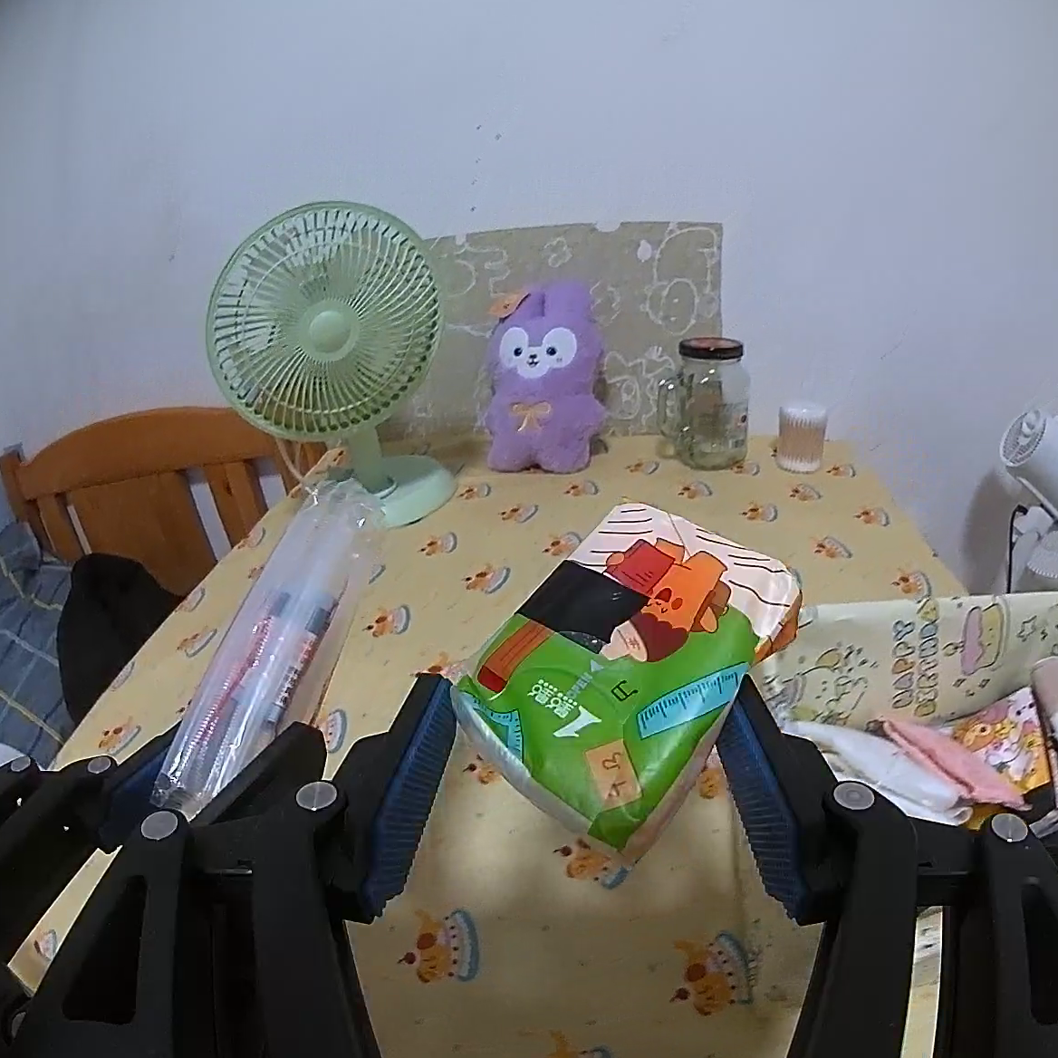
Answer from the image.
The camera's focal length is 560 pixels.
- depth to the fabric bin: 24 cm
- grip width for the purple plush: 12 cm
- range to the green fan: 40 cm
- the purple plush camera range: 60 cm
